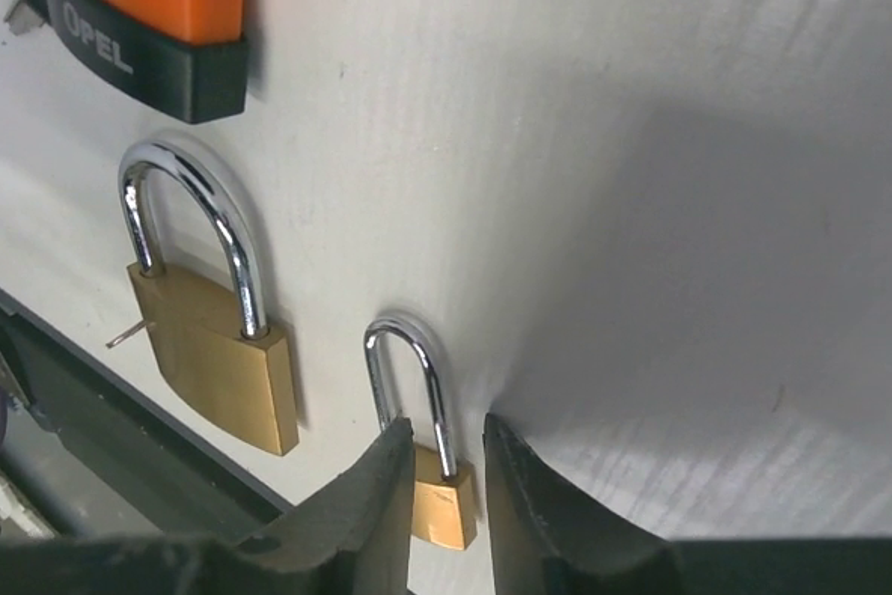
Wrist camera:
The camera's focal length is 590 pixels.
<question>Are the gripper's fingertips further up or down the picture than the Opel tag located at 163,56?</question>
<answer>down</answer>
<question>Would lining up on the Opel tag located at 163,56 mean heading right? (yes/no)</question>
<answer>no</answer>
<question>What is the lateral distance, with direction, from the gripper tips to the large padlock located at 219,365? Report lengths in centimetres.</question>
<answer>7.4 centimetres to the left</answer>
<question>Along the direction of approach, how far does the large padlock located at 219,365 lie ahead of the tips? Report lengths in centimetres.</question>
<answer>3.6 centimetres</answer>
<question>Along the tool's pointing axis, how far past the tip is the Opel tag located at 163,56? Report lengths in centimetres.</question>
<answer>3.4 centimetres</answer>
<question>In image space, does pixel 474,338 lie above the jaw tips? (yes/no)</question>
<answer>yes</answer>
